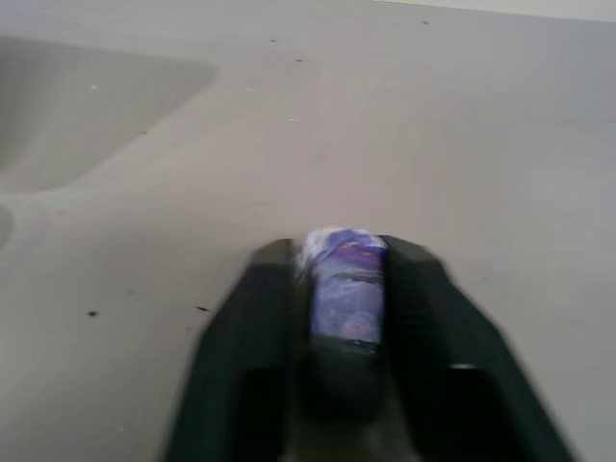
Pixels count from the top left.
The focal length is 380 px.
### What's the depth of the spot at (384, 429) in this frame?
0.072 meters.

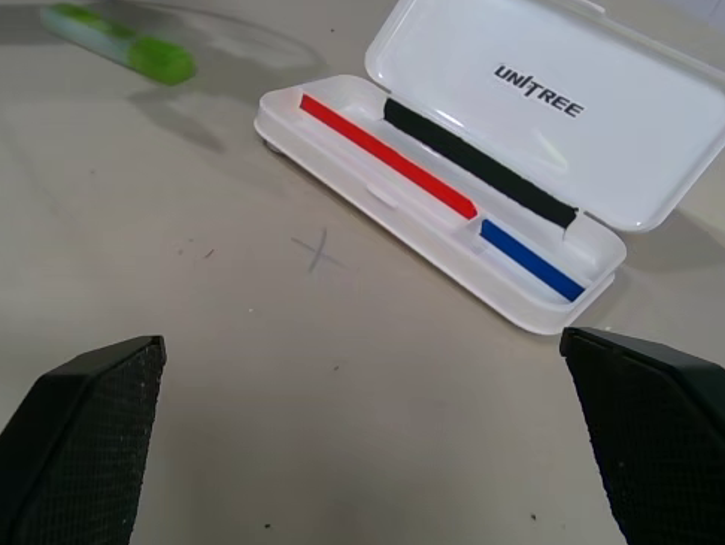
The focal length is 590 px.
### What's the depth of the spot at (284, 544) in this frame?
0.169 meters.

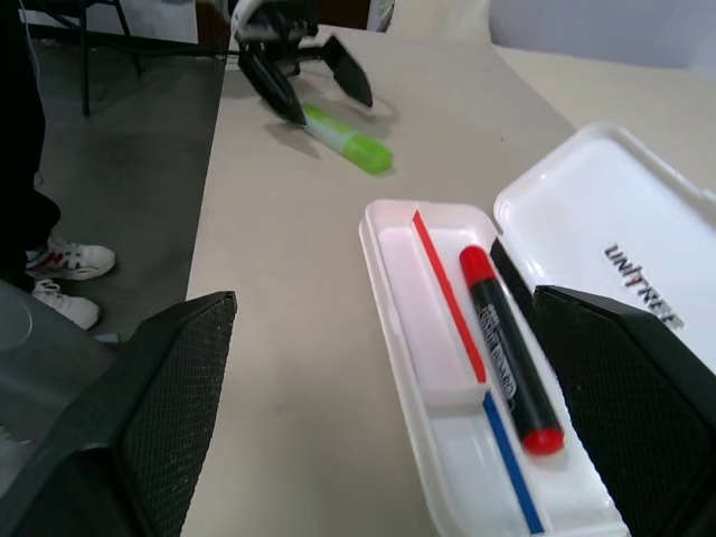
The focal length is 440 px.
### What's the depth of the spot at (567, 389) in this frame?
0.088 meters.

